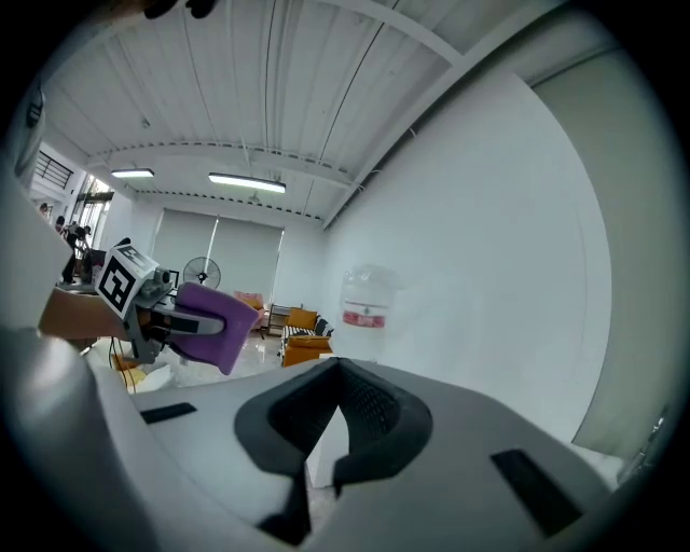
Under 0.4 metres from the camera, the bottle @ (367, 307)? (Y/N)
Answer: N
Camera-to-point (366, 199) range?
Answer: 2.04 metres
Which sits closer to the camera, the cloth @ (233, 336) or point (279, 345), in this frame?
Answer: the cloth @ (233, 336)
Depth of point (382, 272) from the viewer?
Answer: 0.68 metres
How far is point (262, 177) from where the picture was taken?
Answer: 2.33 metres
